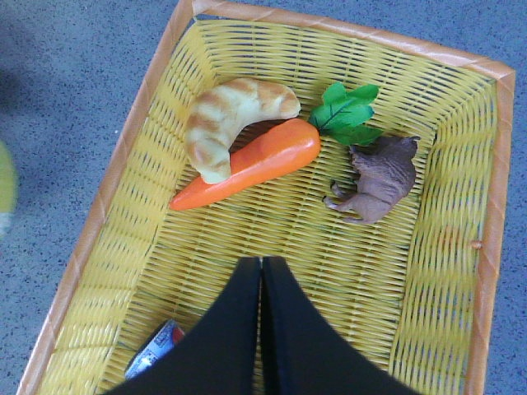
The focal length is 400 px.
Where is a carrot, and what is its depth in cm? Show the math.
Pixel: (290, 146)
Edge pixels: (169, 206), (318, 131)
Size in pixels = √((318 - 169)² + (206 - 131)²) = 167 px
Actual size ≈ 14.3 cm
Distance from the camera = focal length · actual size / size in pixels = 400 · 14.3 / 167 = 34.3 cm
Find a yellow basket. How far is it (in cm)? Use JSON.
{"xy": [403, 284], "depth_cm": 34.4}
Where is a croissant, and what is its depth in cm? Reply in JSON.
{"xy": [239, 103], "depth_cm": 34.0}
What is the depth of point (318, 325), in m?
0.08
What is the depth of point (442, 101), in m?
0.36
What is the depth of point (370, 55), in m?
0.34
